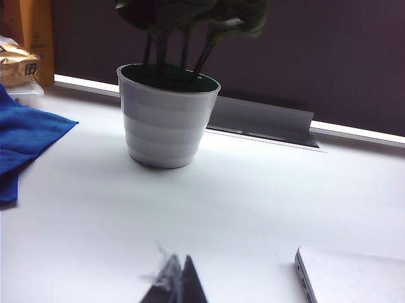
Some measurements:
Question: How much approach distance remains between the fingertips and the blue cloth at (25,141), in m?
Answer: 0.324 metres

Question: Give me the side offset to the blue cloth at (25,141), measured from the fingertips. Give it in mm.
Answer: Left 271 millimetres

